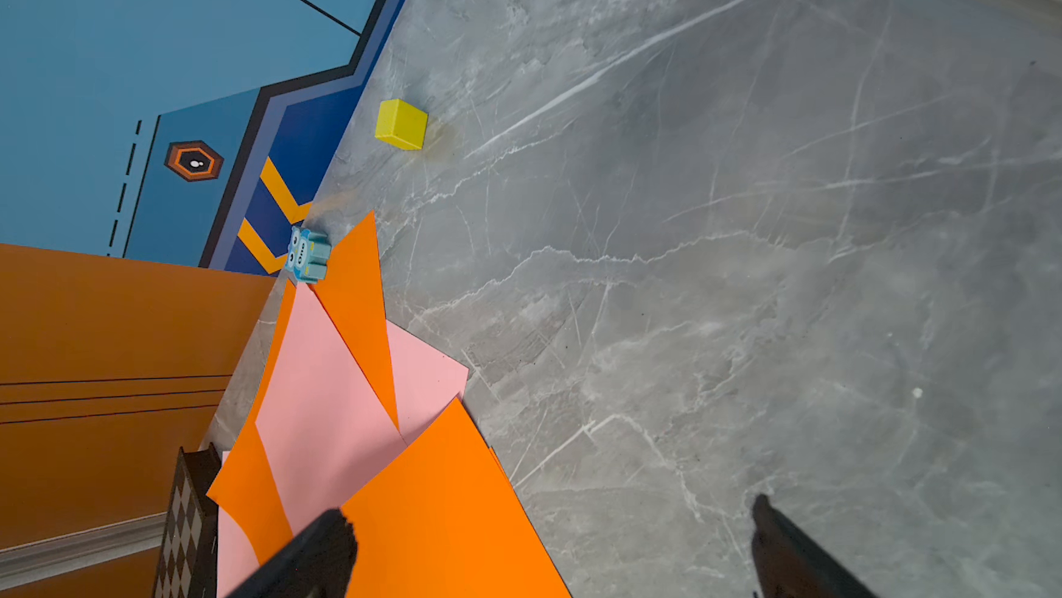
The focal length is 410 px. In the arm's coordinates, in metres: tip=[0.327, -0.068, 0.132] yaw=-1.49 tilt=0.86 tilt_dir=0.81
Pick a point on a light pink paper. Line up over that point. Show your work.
Light pink paper: pixel (328, 434)
Going straight down, the gripper lands at: (715, 445)
Gap right in the picture ≈ -0.385 m
Gap up in the picture ≈ -0.036 m, ignoring height (the point only appears above the landing spot because of the viewpoint)
Picture right, in the arm's axes = (cos(yaw), sin(yaw)) = (cos(-1.49), sin(-1.49)) = (0.081, -0.997)
Picture up, in the arm's axes = (-sin(yaw), cos(yaw)) = (0.997, 0.081)
Move = gap right · picture right + gap up · picture up = -0.385 · (0.081, -0.997) + (-0.036) · (0.997, 0.081) = (-0.067, 0.381) m
Target = tip + move = (0.327, -0.068) + (-0.067, 0.381) = (0.260, 0.313) m
Length of the move = √((-0.067)² + 0.381²) = 0.387 m
Lined up before the move (within 0.02 m)? 0.387 ≥ 0.02, so no
